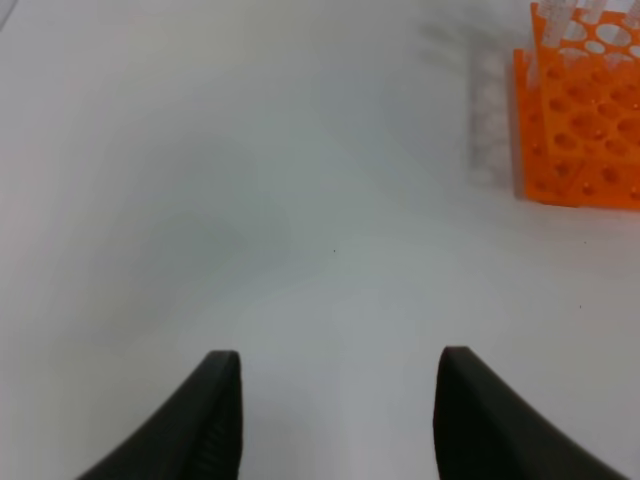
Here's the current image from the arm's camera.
Distance between the spot at pixel <571, 132> and the spot at pixel <118, 439> please
Report lengths in cm. Digits only.
40.8
closer to camera: the spot at pixel <500, 336> or the spot at pixel <455, 119>?
spot at pixel <500, 336>
Depth-wise, the spot at pixel <118, 439> or the spot at pixel <20, 231>: which comes first?
spot at pixel <118, 439>
Where along the depth axis is the spot at pixel <571, 132>, counting from the camera? Report lengths in cm. Digits only.
42.7
I want to know how far the spot at pixel <163, 269> is from the camera. Report lengths in cm. Digits only.
40.2
how far away is the spot at pixel <378, 265> from the camera in this shot
Report lengths in cm. Digits only.
42.1
